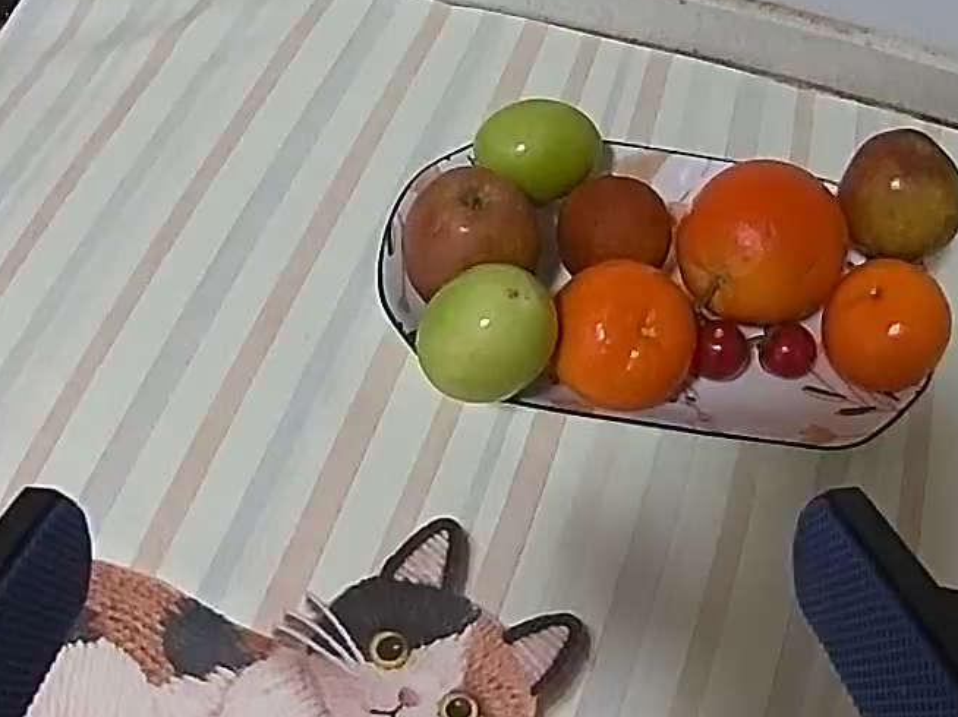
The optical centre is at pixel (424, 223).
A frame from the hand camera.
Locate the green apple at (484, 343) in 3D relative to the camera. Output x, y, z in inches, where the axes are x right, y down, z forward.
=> (0.7, 1.7, 13.8)
